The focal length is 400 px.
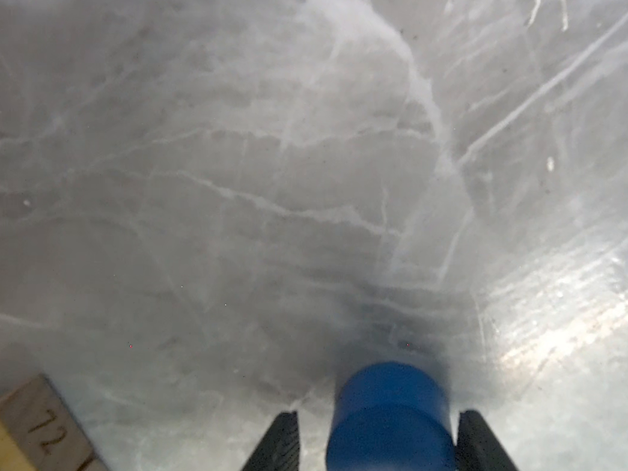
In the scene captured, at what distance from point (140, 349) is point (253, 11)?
85 mm

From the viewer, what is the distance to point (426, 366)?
103mm

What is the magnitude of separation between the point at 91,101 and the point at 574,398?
13.7 cm

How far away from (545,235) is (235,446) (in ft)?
0.32

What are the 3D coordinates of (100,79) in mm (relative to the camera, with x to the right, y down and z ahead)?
(-49, -35, 103)

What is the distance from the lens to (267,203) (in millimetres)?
101

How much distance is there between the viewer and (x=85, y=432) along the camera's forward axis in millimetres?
128

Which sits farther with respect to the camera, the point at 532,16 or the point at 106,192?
the point at 106,192

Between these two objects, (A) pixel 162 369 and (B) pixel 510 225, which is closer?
(B) pixel 510 225

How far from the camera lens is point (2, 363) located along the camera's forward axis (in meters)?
0.13

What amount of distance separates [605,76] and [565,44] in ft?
0.04

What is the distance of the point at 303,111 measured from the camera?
0.309 ft

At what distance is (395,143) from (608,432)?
8.9cm

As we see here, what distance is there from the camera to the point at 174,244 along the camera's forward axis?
4.28 inches

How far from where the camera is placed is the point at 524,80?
0.269 ft

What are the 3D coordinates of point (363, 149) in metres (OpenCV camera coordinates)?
(0.012, -0.019, 0.093)

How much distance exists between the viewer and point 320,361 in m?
0.11

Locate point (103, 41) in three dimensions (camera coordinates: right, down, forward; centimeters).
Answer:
(-4.8, -4.3, 10.0)

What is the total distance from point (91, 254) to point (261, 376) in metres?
0.05

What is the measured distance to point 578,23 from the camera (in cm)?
7.7

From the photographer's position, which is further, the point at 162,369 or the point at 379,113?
the point at 162,369
